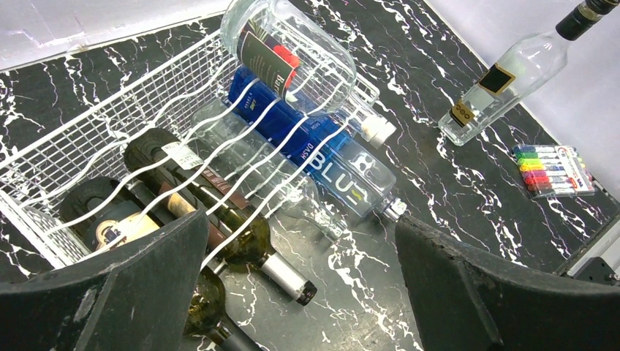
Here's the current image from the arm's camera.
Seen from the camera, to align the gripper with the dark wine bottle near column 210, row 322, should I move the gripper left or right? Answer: left
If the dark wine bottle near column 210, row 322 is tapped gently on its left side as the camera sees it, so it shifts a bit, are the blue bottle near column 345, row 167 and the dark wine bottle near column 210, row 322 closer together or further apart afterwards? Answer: closer together
